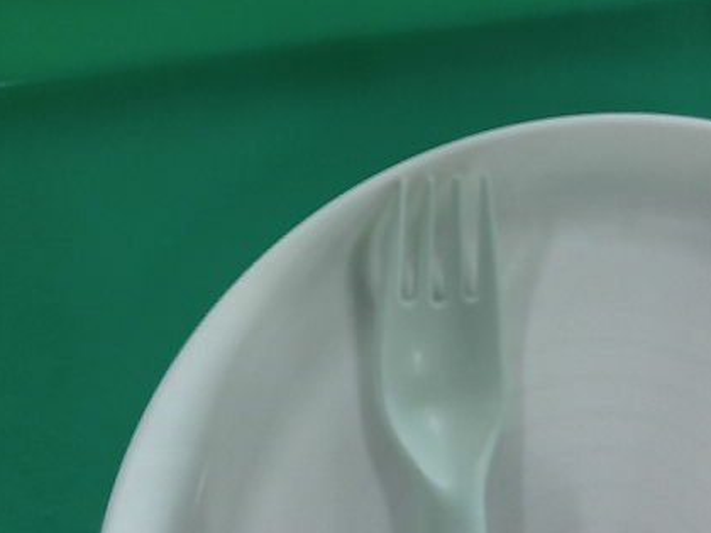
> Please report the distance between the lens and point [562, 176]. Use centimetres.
13.9
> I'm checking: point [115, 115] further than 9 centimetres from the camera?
yes
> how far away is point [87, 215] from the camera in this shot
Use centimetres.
15.8
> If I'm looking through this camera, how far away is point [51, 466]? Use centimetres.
16.0
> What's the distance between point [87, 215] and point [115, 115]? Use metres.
0.021
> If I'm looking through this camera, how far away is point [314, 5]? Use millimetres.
143
